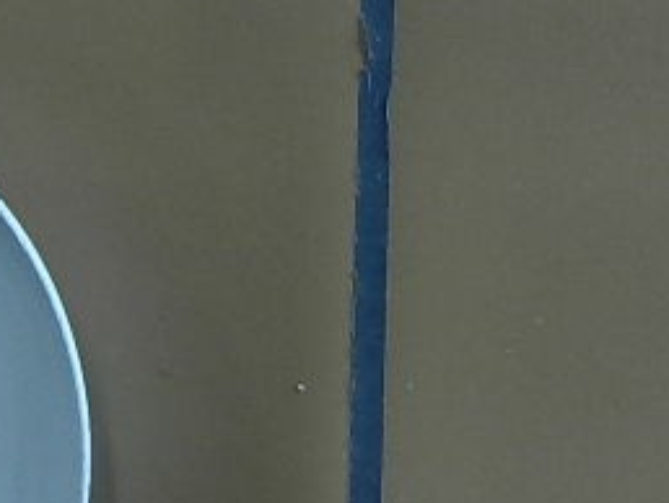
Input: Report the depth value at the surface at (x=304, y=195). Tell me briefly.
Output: The surface at (x=304, y=195) sits about 36.8 centimeters away.
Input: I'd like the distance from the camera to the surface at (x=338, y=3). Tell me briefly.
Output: Depth: 36.2 centimeters.
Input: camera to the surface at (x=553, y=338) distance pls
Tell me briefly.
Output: Estimated at 36.6 centimeters.
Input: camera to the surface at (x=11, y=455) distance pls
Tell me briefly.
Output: The depth is 37.3 centimeters.
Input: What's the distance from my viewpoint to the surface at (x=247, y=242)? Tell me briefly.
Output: Roughly 37.1 centimeters.
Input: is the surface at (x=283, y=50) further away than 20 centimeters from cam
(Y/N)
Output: Y.
